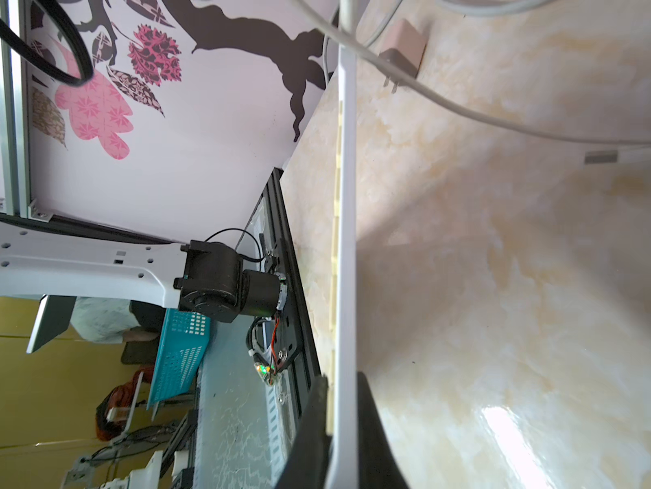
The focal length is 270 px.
[request] Is the surface at <319, 227> less than 0.6 m away from where the picture was taken?
[reply] Yes.
[request] What distance is the surface at <630, 60> from the camera at? Measure in m.
[reply] 0.145 m.
[request] How far away does the surface at <508, 380> sit from the point where this was shot? Measure in m.
[reply] 0.165 m.
[request] If I drew a straight line from the surface at <630, 60> to the surface at <558, 432>, how long would it be? Measure in m.
[reply] 0.194 m.
[request] closer to camera: the surface at <451, 471> or the surface at <558, 432>?
[reply] The surface at <558, 432>.
[request] Depth to the surface at <540, 187>, please. Measure in m.
[reply] 0.169 m.
